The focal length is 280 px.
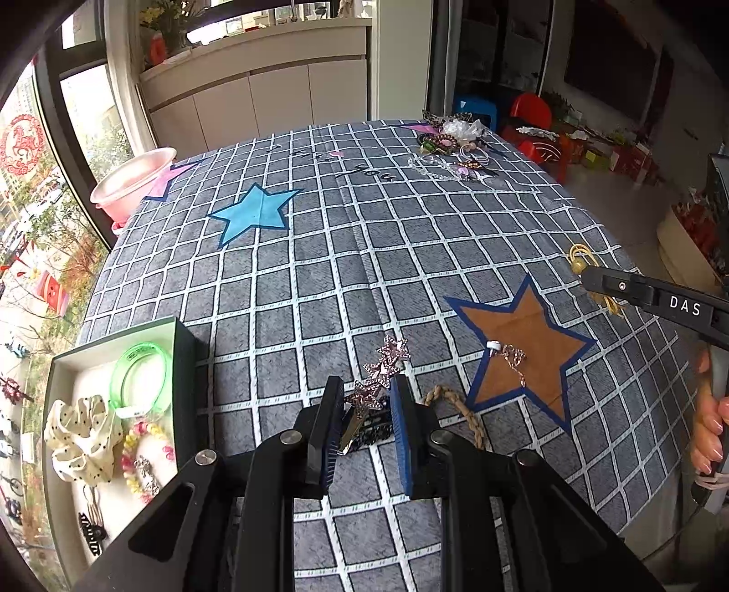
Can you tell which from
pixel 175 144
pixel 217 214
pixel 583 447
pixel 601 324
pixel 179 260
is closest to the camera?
pixel 583 447

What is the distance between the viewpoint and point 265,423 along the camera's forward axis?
0.183 meters

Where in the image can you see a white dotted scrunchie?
[84, 437]

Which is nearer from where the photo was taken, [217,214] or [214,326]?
[214,326]

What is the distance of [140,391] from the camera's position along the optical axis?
0.184 meters

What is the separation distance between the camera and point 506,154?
1.480ft

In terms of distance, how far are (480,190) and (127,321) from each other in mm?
477

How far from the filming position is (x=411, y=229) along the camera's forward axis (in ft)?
0.975

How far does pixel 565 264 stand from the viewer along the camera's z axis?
27.3cm

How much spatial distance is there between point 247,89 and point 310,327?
1.413 m

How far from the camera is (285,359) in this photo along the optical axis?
211 mm

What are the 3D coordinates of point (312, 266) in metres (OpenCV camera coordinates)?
(-0.054, -0.044, 0.267)

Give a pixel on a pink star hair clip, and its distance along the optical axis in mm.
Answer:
[381,371], 135 mm

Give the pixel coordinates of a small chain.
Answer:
(510, 355)

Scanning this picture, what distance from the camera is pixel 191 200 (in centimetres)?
35.6

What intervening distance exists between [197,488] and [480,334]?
22.2 cm

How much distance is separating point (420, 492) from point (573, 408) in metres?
0.200

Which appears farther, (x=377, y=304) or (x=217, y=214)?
(x=217, y=214)

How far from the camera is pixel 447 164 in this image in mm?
386

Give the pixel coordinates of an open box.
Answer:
(182, 346)

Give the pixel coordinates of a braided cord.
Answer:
(460,415)

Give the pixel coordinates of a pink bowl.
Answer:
(132,182)

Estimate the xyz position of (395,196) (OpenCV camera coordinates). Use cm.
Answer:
(3.5, -14.4, 33.2)
